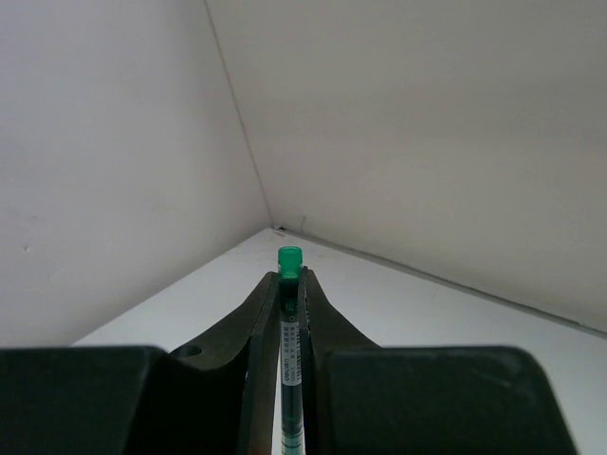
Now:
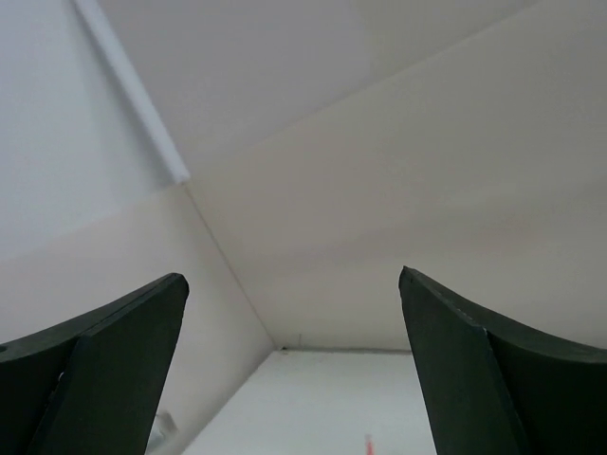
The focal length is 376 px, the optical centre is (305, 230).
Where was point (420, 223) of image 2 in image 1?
[563, 81]
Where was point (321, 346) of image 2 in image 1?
[327, 239]
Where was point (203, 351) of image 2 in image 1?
[177, 200]
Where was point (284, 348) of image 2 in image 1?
[281, 228]
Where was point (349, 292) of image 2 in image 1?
[388, 177]
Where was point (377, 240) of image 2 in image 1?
[464, 100]
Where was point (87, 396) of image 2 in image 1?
on the gripper
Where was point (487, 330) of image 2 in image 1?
on the gripper
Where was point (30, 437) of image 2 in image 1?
on the gripper
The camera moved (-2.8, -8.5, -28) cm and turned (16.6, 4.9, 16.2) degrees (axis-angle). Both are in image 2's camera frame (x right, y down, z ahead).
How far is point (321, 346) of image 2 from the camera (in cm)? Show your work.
Same point in image 1: (327, 239)
Lens distortion: small
With the camera's turn undone = (327, 239) rotated by (-16.6, -4.9, -16.2) degrees = (313, 348)
Parallax in x = 313 - 321 = -8 px, too small to triangulate
Depth ≈ 103.8 cm
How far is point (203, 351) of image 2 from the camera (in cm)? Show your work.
Same point in image 1: (177, 200)
Lens distortion: small
With the camera's turn undone = (177, 200) rotated by (-16.6, -4.9, -16.2) degrees = (148, 355)
Parallax in x = 148 - 203 = -55 px
Pixels from centre = 148 - 305 = -157 px
Depth = (focal length * move right - pixels from centre * move ahead) / parallax = (376 * (-2.8) - (-157) * (-28)) / (-55) = (-1052.8 - 4396) / (-55) = -5448.8 / (-55) = 99.1 cm
